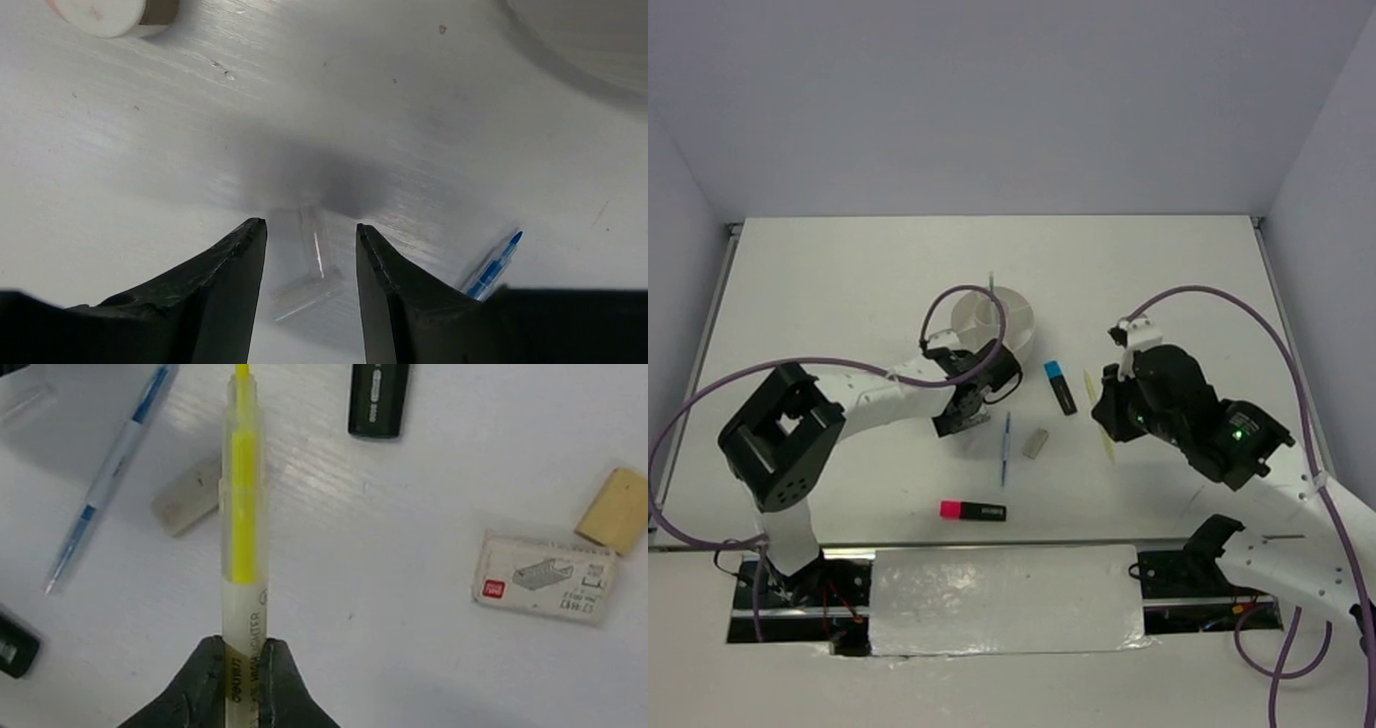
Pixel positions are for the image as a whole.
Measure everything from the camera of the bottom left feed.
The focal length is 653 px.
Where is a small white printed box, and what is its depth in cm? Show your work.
Position in the image: (543, 575)
Endpoints: (477, 565), (610, 588)
Apparent size = sqrt((610 - 477)^2 + (588 - 565)^2) = 135 px
Real size: about 5.4 cm
Depth = focal length * real size / apparent size = 653 * 5.4 / 135 = 26.1 cm
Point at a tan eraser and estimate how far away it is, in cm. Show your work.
Position in the image: (622, 506)
Endpoints: (599, 544), (644, 475)
Apparent size = sqrt((644 - 599)^2 + (544 - 475)^2) = 82 px
Real size: about 3.4 cm
Depth = focal length * real size / apparent size = 653 * 3.4 / 82 = 27.1 cm
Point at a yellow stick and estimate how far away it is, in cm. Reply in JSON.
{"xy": [244, 493], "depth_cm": 12.8}
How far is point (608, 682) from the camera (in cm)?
28.8
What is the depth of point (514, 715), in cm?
29.6
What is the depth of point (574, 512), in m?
0.29
